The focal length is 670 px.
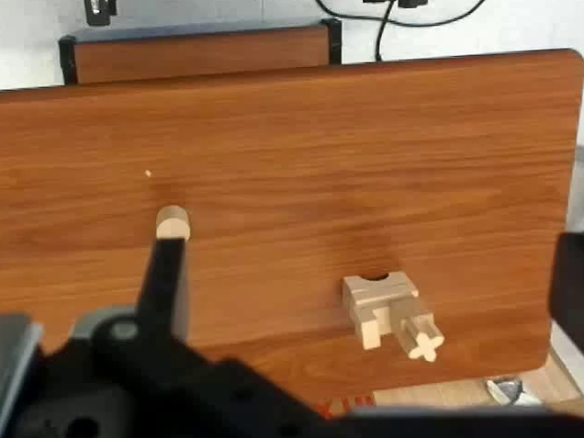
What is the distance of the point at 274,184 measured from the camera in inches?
24.30

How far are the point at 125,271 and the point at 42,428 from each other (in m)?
0.527

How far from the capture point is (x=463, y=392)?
2.540 feet

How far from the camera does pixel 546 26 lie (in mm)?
1417

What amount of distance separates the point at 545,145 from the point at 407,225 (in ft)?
0.496

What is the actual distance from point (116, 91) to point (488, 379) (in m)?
0.513

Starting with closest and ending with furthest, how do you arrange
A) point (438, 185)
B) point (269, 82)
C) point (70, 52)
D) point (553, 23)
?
point (269, 82) < point (438, 185) < point (70, 52) < point (553, 23)

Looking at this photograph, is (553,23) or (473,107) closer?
(473,107)

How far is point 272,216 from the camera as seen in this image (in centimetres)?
62.9

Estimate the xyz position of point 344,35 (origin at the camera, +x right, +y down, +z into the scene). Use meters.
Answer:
(0.105, -0.370, 1.345)

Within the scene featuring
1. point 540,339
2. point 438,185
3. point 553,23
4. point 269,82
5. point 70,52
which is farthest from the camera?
point 553,23

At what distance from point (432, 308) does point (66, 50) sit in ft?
2.790

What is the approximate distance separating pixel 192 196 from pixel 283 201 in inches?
3.31

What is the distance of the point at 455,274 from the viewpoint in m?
0.689

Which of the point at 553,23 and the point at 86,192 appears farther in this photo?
the point at 553,23

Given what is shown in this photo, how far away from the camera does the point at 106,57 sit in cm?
111.7

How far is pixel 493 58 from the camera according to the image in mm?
620

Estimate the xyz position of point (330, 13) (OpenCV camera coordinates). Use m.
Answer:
(0.075, -0.408, 1.319)

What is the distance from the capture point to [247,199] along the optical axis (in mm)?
618

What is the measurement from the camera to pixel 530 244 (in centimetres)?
69.0

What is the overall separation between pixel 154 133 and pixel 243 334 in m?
0.223

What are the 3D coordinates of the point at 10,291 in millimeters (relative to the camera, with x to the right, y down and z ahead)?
(-260, 67, 614)

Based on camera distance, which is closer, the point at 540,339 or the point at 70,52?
the point at 540,339
